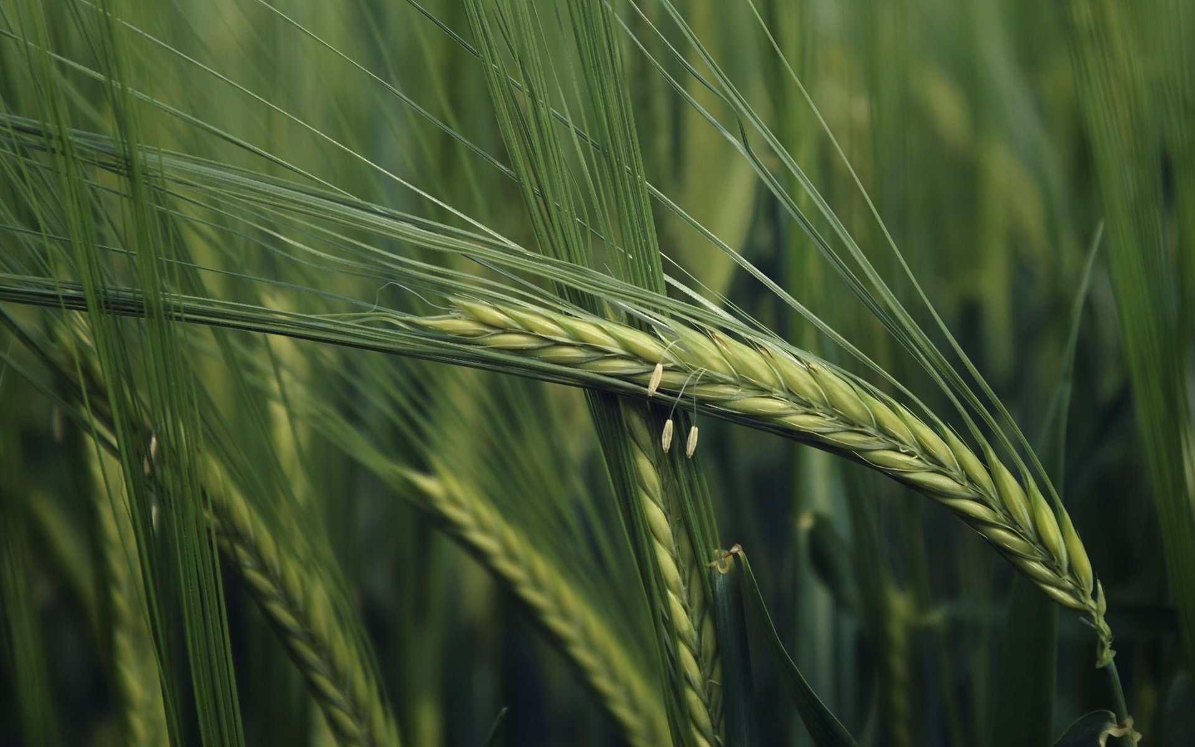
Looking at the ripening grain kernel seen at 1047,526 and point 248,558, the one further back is point 248,558.
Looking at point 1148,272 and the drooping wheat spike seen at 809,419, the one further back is point 1148,272.
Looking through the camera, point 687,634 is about 9.9 cm away.
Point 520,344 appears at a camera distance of 8.9 cm.
